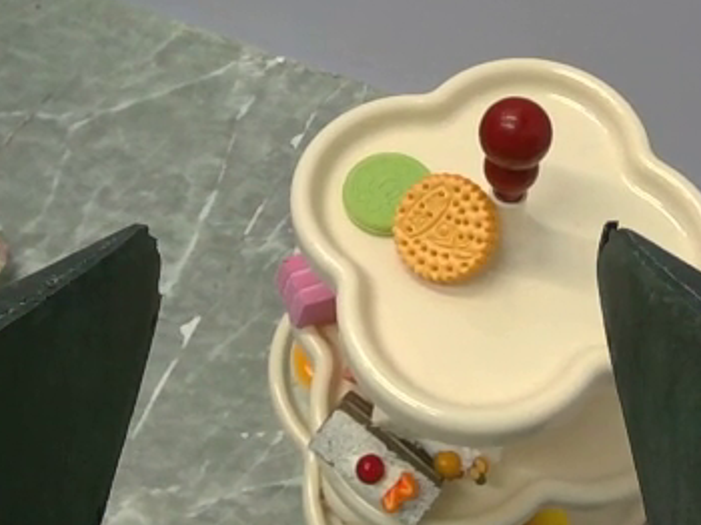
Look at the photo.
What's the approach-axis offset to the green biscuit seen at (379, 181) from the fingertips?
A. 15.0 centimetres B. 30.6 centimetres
A.

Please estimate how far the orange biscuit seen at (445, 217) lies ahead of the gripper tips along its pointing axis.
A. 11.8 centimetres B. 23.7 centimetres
A.

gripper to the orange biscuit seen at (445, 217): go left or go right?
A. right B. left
A.

